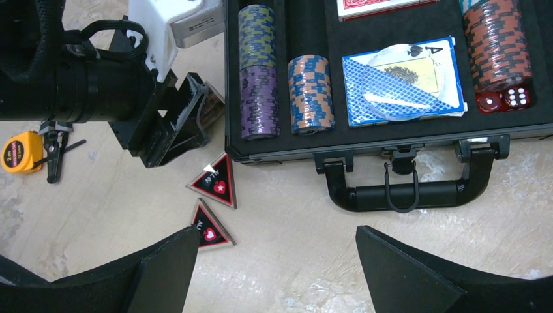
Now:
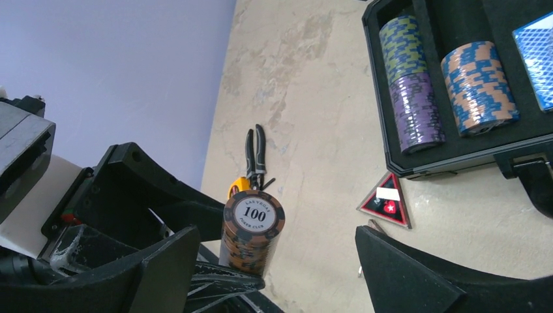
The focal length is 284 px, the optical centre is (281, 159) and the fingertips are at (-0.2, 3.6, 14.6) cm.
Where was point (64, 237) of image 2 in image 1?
out of view
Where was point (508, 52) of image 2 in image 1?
[336, 72]
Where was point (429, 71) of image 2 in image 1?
[277, 67]
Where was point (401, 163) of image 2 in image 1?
[239, 148]
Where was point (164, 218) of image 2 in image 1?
out of view
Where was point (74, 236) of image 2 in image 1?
out of view
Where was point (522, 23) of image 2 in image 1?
[348, 53]
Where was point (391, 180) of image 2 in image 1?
[225, 161]
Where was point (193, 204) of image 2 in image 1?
out of view
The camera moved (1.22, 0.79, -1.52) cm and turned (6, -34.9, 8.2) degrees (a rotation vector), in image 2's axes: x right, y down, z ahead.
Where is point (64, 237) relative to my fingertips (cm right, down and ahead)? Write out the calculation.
In image 1: out of view, so can't triangulate
Depth ≈ 14.0 cm
Right of the camera ≈ -10.9 cm
Down from the camera ≈ 3.9 cm
From the fingertips = (right, down, depth) - fingertips = (-10.9, 3.9, 14.0) - (-0.2, 3.6, 14.6) = (-10.7, 0.3, -0.6) cm
Would the fingertips close on that exact spot? no
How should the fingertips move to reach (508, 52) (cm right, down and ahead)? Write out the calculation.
In image 1: (336, 72)
Lens distortion: small, but the shift is too small to rely on once the turn is undone
Depth ≈ 21.3 cm
Right of the camera ≈ 17.3 cm
Down from the camera ≈ -8.2 cm
From the fingertips = (right, down, depth) - fingertips = (17.3, -8.2, 21.3) - (-0.2, 3.6, 14.6) = (17.5, -11.8, 6.7) cm
Would the fingertips close on that exact spot? no
